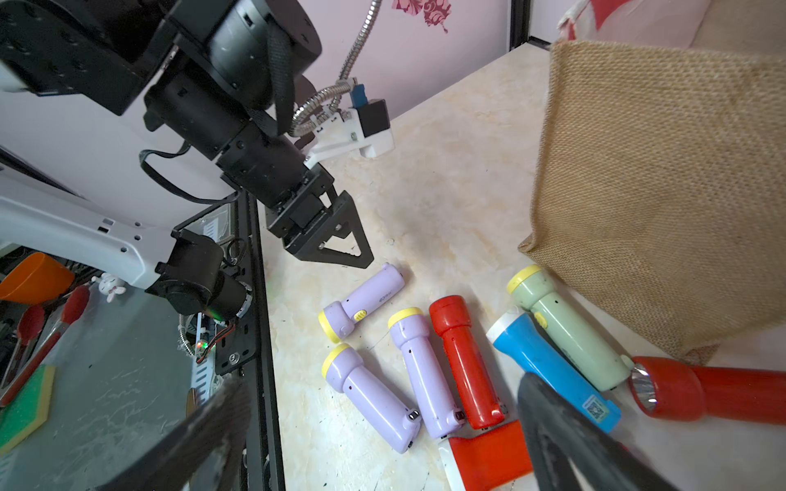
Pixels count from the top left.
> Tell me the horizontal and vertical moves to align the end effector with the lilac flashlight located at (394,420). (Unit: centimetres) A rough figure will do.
1 centimeter to the right and 19 centimeters down
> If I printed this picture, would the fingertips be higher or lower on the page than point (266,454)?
higher
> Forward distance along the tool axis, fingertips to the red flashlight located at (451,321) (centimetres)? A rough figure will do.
17 centimeters
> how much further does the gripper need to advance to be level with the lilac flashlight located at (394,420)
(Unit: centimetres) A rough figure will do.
11 centimeters
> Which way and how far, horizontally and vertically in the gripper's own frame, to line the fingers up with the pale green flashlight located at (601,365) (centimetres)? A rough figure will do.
20 centimeters to the right, 12 centimeters down
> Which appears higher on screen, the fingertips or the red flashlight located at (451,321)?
the red flashlight located at (451,321)
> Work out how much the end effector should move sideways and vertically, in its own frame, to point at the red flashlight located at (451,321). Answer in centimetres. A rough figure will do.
7 centimeters to the right, 13 centimeters down
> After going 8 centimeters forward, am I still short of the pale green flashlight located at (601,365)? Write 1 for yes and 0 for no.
1
